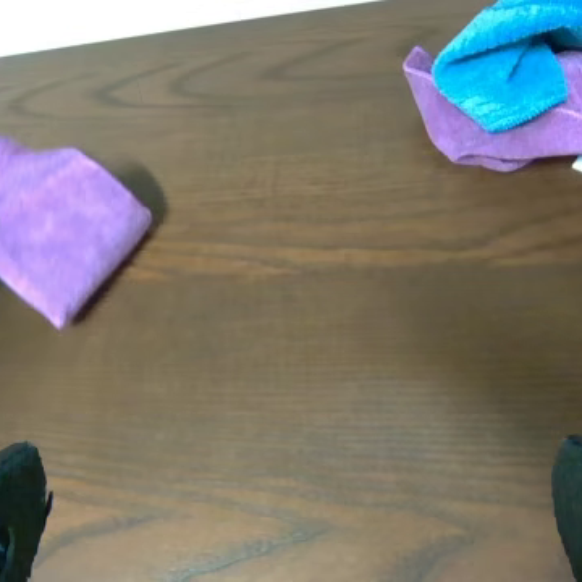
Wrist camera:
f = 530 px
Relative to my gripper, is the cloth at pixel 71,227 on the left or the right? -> I'd say left.
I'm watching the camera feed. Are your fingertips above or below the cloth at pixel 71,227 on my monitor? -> In the photo, the fingertips are below the cloth at pixel 71,227.
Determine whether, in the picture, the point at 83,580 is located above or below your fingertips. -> In the picture, the point at 83,580 is below the fingertips.
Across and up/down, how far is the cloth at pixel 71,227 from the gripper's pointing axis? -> Move 0.177 m to the left and 0.059 m down.
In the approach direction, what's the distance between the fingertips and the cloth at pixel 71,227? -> About 0.332 m, forward only.
